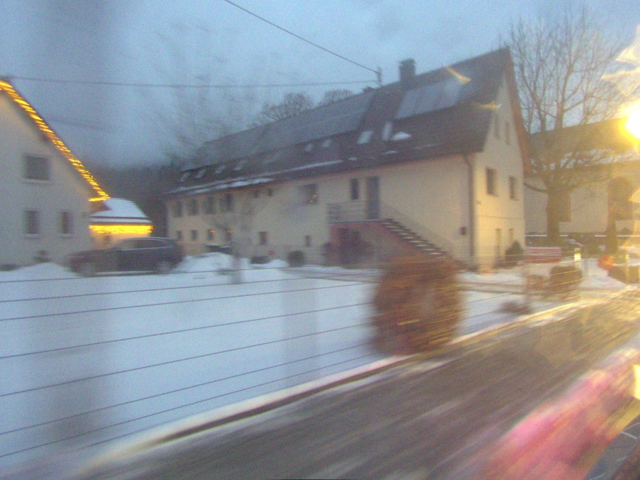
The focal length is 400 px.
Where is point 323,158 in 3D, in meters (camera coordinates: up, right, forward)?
(4.36, 0.21, 22.01)

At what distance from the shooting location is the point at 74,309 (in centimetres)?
664

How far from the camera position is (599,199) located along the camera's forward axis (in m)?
43.8

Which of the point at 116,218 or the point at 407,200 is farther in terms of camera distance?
the point at 116,218

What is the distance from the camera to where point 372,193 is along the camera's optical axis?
20.3m

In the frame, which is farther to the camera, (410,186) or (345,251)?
(345,251)

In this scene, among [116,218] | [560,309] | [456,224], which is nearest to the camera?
[560,309]

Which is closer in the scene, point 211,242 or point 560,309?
point 560,309

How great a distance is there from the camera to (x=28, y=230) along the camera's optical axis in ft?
64.1

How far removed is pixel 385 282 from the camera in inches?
183

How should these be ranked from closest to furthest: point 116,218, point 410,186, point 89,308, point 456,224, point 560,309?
point 89,308, point 560,309, point 456,224, point 410,186, point 116,218

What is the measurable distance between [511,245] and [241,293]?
15.9m

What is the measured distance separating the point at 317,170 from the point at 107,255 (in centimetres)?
1096

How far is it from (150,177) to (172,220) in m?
23.4

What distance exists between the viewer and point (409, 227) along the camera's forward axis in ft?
61.1

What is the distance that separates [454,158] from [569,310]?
10.8m

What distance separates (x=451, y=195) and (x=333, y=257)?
6.41 meters

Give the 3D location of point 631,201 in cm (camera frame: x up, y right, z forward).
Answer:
(391, 3292, 4240)

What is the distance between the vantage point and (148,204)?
165ft

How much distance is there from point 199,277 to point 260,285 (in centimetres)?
284

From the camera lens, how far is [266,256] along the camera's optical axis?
20684mm

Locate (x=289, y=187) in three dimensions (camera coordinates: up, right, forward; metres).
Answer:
(3.01, -1.86, 23.72)

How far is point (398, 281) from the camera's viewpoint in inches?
177
